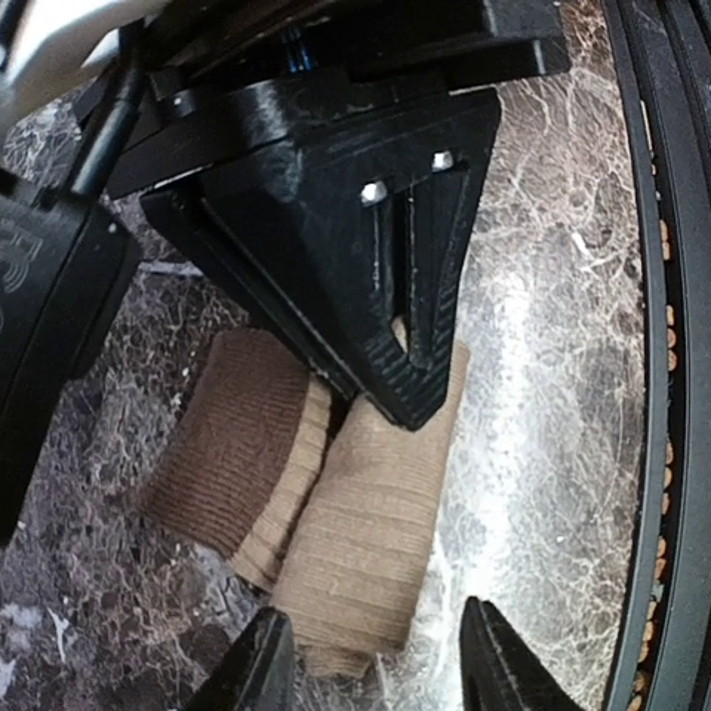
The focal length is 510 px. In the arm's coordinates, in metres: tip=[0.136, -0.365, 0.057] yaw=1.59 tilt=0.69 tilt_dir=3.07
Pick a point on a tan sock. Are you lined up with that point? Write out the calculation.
Tan sock: at (350, 584)
Spot straight below the gripper: (371, 609)
Offset right in the picture ≈ -0.005 m
Offset up in the picture ≈ 0.005 m
Picture right, in the arm's axes = (cos(yaw), sin(yaw)) = (cos(1.59), sin(1.59)) = (-0.019, 1.000)
Picture up, in the arm's axes = (-sin(yaw), cos(yaw)) = (-1.000, -0.019)
Move = offset right × picture right + offset up × picture up = -0.005 × (-0.019, 1.000) + 0.005 × (-1.000, -0.019) = (-0.005, -0.005) m
Target = tip + move = (0.136, -0.365) + (-0.005, -0.005) = (0.131, -0.370) m
Length of the move = √((-0.005)² + (-0.005)²) = 0.007 m
Lined up (within 0.02 m)? 0.007 < 0.02, so yes
